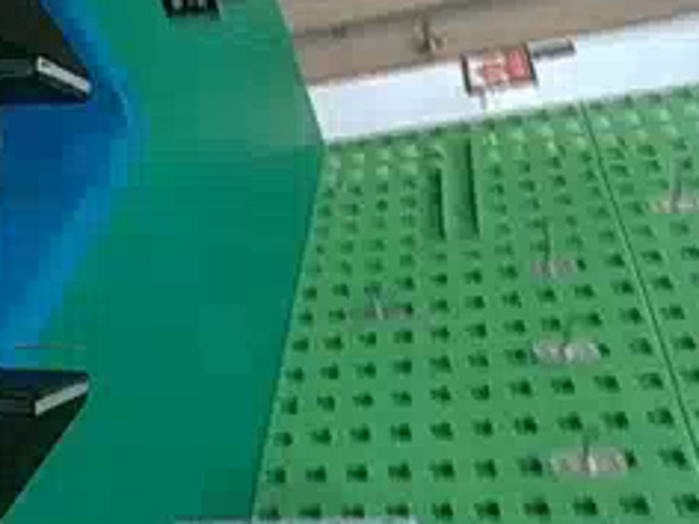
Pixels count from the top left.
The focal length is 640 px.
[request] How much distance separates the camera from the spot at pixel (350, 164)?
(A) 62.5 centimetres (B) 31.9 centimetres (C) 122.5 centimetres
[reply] C
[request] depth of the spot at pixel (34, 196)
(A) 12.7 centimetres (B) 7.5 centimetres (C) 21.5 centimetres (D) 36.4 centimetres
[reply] D
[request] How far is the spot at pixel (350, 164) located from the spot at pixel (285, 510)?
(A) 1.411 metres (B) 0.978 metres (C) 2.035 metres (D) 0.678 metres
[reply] D
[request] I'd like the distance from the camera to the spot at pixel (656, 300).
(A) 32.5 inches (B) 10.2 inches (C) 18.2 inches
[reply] A
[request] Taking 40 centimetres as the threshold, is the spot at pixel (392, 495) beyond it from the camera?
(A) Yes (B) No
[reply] A
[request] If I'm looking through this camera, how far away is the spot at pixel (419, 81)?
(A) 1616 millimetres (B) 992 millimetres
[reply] A
